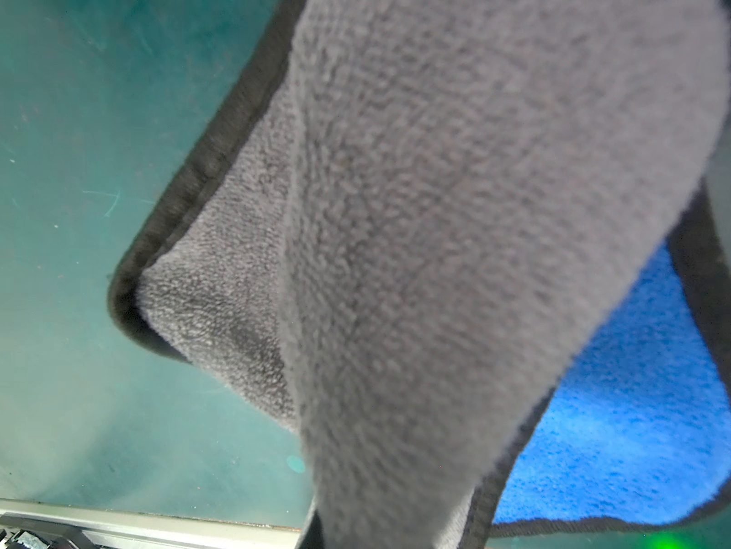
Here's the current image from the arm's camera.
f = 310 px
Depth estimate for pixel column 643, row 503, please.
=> ~0.113 m
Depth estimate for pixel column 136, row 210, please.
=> ~0.117 m
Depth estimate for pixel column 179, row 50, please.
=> ~0.089 m
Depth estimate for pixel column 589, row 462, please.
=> ~0.112 m
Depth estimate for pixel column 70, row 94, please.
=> ~0.106 m
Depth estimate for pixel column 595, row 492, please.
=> ~0.117 m
